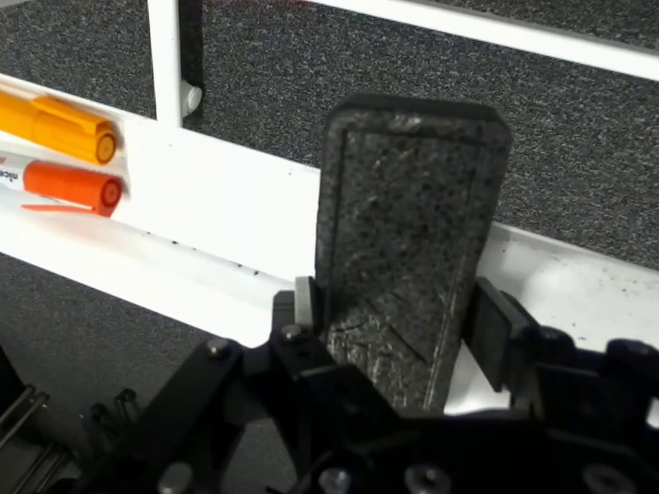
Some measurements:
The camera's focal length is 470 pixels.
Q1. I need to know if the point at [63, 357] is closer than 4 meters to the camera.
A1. Yes.

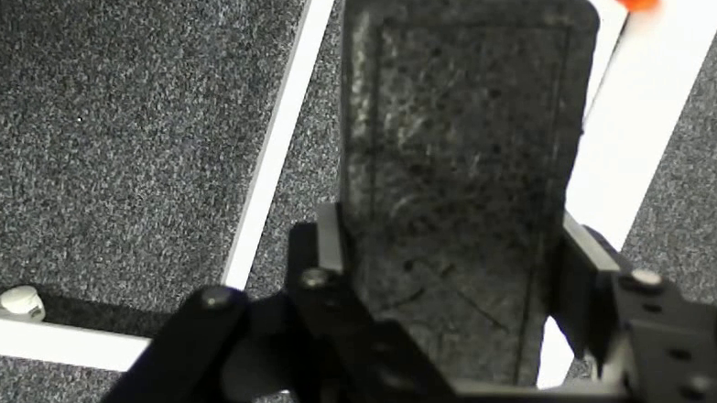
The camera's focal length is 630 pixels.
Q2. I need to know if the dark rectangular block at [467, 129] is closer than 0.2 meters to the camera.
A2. Yes.

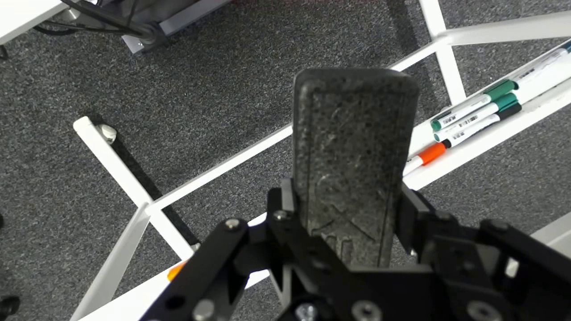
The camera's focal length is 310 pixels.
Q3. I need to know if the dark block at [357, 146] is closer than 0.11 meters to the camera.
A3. No.

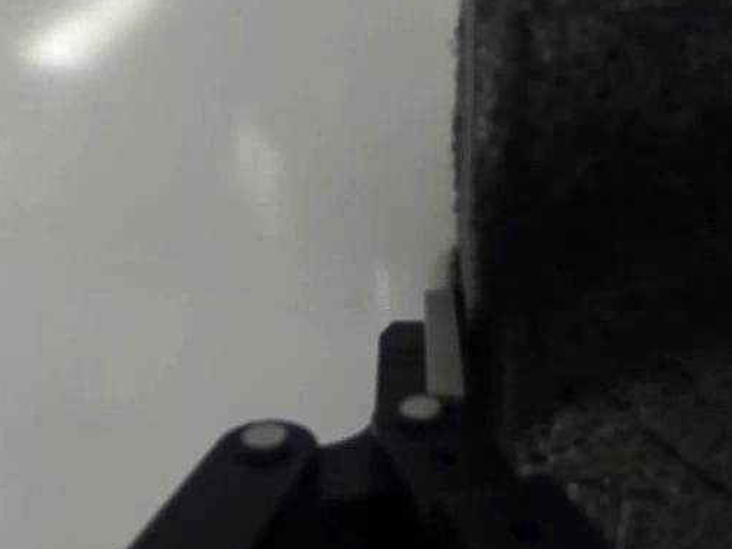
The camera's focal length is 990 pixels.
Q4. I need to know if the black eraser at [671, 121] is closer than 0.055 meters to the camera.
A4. No.

